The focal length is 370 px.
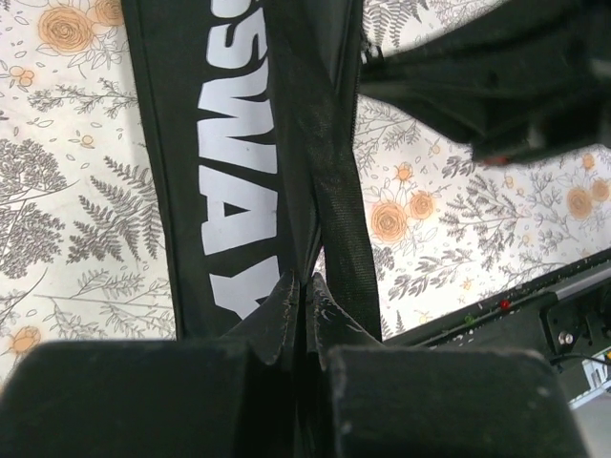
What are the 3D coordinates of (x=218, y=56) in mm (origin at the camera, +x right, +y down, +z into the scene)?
(-70, -140, 294)

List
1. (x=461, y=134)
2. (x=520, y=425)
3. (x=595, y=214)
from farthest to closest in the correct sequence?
(x=595, y=214) > (x=461, y=134) > (x=520, y=425)

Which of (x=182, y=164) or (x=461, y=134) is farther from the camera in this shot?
(x=182, y=164)

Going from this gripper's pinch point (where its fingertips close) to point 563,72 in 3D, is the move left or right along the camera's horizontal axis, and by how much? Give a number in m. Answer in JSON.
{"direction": "right", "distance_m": 0.092}

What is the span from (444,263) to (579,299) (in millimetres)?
177

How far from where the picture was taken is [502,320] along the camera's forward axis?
0.398 m

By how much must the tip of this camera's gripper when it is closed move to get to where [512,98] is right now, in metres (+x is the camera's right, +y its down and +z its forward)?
(0.093, -0.079, 0.014)

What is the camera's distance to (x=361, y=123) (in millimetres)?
370

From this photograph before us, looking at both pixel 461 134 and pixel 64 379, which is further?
pixel 461 134

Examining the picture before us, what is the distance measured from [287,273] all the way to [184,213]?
0.553 feet

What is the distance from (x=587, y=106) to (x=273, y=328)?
14.5cm

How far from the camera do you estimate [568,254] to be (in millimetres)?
434

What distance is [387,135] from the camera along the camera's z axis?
0.377 metres

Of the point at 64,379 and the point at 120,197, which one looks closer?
the point at 64,379

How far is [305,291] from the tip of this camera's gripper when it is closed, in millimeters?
28

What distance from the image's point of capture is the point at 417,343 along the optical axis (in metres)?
0.369

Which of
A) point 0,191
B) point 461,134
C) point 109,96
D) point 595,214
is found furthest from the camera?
point 595,214

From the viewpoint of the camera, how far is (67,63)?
0.981ft

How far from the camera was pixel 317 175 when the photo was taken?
14.5 cm

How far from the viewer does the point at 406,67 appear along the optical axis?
0.592 feet

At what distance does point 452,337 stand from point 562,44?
31.0cm

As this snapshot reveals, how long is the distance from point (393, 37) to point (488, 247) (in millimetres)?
246

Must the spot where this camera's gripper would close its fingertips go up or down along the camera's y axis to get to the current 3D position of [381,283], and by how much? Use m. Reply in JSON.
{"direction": "down", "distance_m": 0.030}

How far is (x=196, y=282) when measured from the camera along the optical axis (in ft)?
0.883

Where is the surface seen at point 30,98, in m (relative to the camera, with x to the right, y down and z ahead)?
(-0.218, -0.105, 0.289)

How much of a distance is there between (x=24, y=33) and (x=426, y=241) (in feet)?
1.291

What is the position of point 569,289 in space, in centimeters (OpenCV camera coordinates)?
(30.5, 6.6, 42.7)
